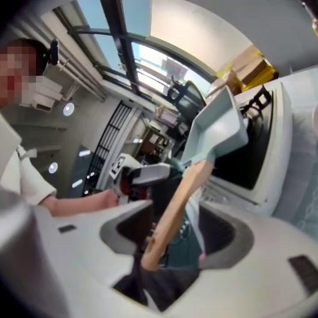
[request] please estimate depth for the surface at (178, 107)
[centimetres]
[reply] approximately 90.9 cm
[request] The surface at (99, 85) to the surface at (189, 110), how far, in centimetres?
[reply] approximately 462.4 cm
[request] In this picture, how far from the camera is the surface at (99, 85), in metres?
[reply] approximately 3.146 m
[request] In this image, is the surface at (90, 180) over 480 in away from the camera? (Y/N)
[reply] N
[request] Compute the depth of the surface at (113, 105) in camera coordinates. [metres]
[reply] approximately 4.214 m
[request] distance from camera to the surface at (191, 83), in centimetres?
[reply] approximately 51.3 cm
